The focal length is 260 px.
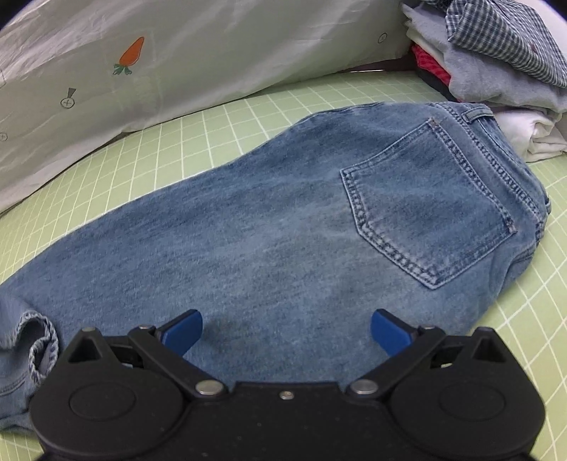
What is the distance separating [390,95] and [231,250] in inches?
15.24

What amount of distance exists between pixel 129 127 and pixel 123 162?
0.095 metres

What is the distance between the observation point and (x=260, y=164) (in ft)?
0.768

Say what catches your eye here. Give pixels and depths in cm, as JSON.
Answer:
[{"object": "jeans", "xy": [284, 231], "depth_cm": 19.0}]

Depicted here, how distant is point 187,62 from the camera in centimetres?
30.3

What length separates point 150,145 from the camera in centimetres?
34.2

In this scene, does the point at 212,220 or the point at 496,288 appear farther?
the point at 212,220

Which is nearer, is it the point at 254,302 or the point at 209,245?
the point at 254,302

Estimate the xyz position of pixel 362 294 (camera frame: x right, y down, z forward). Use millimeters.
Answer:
(45, 28, 158)

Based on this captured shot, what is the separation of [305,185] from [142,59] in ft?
1.089

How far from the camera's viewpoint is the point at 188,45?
0.279m

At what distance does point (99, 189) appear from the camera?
0.297 m

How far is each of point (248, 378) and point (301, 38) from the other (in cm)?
44.8

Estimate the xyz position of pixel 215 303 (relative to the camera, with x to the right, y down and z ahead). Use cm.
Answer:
(-4.9, 3.5, 16.6)

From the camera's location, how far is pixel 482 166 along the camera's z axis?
195 millimetres

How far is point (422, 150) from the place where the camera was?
0.688 ft

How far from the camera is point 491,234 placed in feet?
0.545

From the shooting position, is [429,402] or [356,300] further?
[356,300]
